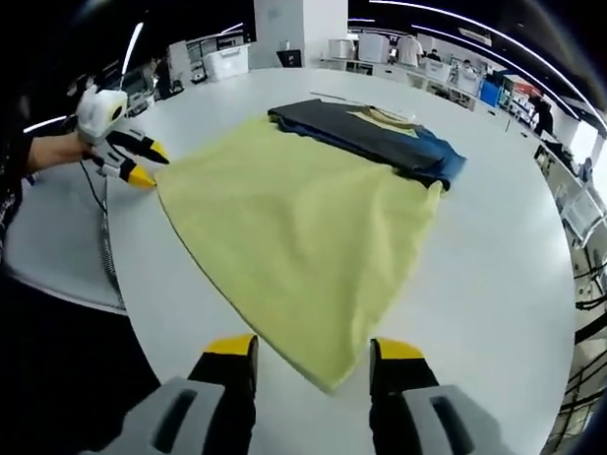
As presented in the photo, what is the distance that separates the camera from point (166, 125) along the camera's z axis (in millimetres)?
472

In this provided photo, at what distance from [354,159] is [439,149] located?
0.167 meters

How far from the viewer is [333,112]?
365 millimetres

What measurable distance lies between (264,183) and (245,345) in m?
0.172

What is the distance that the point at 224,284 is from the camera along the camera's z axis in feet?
0.485

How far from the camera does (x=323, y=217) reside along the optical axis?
0.185 meters

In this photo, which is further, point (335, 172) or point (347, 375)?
point (335, 172)

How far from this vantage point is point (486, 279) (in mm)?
134

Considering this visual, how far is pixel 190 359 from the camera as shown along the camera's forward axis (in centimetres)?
10.9

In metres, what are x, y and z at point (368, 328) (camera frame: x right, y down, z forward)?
(0.043, 0.067, 0.121)

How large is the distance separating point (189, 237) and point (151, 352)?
0.113 m

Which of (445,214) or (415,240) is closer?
(415,240)

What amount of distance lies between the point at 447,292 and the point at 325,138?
0.253 metres

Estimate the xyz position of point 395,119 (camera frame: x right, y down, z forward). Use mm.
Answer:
(189, -228, 360)

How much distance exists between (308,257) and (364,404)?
4.52 inches

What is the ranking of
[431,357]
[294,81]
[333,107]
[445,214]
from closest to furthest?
[431,357] → [445,214] → [333,107] → [294,81]

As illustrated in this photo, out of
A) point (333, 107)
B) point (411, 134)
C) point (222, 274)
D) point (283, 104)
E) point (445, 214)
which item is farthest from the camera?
point (283, 104)

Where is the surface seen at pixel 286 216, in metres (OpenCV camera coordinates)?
(-0.015, -0.010, 0.188)

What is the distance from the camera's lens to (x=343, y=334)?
4.71 inches

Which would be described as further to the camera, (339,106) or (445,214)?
(339,106)

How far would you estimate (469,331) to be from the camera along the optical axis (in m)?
0.108

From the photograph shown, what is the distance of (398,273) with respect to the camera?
146mm

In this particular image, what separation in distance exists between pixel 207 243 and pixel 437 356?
209 mm
